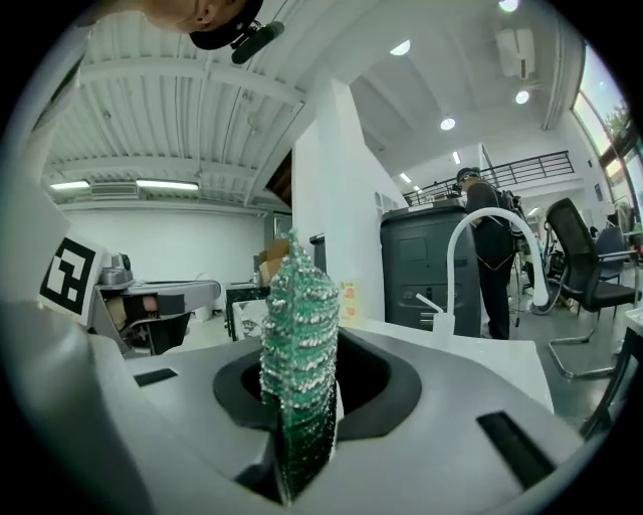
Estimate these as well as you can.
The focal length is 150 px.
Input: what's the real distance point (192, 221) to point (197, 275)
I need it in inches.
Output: 46.5 in
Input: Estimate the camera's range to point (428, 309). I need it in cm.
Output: 68.5 cm
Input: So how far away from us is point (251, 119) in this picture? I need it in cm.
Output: 148.3 cm
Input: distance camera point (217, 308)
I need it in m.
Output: 2.872 m
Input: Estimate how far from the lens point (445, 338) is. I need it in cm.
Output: 29.0 cm
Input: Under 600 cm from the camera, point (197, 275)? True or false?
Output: true
